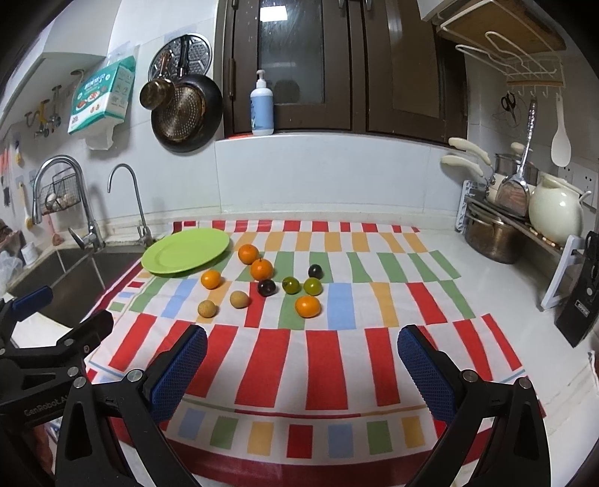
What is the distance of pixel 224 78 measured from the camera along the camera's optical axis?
0.475m

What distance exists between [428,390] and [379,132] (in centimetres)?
66.6

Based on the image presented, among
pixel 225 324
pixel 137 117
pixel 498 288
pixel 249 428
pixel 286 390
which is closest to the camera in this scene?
pixel 249 428

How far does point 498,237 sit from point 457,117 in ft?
1.323

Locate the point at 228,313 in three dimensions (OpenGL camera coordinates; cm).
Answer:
(-11.1, -8.3, -32.6)

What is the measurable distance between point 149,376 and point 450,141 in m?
0.686

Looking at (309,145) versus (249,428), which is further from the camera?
(309,145)

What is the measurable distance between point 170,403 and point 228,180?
0.601 m

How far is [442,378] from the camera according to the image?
62mm

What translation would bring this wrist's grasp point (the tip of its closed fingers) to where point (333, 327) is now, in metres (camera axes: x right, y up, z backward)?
(0.041, -0.058, -0.173)

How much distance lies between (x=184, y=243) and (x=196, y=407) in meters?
0.439

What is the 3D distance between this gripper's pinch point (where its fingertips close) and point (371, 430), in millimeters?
151

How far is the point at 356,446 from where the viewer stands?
156mm

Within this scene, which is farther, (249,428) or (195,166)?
(195,166)

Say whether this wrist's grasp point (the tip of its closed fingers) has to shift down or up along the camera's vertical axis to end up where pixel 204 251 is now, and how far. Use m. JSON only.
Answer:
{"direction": "up", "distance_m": 0.050}

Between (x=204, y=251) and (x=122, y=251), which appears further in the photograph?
(x=122, y=251)

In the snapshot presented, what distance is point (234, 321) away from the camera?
31.2cm

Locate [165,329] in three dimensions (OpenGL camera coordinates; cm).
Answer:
(-20.4, -10.6, -28.6)

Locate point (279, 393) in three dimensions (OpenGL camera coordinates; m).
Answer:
(-0.025, -0.144, -0.215)

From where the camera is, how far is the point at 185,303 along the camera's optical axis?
13.45 inches

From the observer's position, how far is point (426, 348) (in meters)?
0.080

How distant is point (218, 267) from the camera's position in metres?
0.443

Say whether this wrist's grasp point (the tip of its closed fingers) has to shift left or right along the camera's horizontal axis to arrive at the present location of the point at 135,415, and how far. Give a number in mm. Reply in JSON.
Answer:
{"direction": "left", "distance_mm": 50}

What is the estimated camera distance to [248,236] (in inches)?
22.54

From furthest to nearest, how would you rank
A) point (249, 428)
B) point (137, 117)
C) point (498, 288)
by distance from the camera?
point (137, 117)
point (498, 288)
point (249, 428)

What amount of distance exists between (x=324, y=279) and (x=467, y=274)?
31.7 centimetres

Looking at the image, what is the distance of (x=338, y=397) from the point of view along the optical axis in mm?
209
